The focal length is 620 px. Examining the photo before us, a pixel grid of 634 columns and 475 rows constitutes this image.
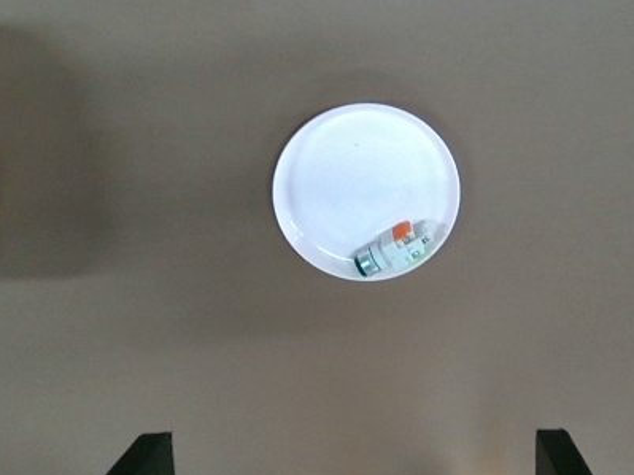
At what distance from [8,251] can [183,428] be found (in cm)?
27.5

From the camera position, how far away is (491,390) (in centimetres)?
70.6

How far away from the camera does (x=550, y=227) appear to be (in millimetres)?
623

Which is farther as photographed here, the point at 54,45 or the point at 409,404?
the point at 409,404

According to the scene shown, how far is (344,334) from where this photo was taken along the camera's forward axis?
689 mm

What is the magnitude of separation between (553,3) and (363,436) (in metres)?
0.52

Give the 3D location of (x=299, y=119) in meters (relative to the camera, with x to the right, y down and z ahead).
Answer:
(-0.016, -0.114, 0.601)

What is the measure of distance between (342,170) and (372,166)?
30mm

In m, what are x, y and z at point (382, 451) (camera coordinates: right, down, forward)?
(0.080, 0.260, 0.750)

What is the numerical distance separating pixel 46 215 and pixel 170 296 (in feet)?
0.48

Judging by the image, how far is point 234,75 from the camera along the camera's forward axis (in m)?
0.59

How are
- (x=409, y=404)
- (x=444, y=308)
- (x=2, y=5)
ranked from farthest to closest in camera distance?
1. (x=409, y=404)
2. (x=444, y=308)
3. (x=2, y=5)

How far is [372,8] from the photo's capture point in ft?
1.82

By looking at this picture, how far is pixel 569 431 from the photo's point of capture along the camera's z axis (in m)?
0.72

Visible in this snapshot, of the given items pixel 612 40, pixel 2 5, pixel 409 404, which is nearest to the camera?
pixel 612 40

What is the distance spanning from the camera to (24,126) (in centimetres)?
62.4

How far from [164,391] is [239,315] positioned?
5.34 inches

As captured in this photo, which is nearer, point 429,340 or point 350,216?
point 350,216

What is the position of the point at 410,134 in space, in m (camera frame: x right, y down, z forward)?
(0.092, -0.101, 0.592)

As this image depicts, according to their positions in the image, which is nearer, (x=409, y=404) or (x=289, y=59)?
(x=289, y=59)

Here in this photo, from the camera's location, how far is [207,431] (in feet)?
2.47

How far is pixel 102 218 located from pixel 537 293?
465 millimetres

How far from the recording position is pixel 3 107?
0.62m
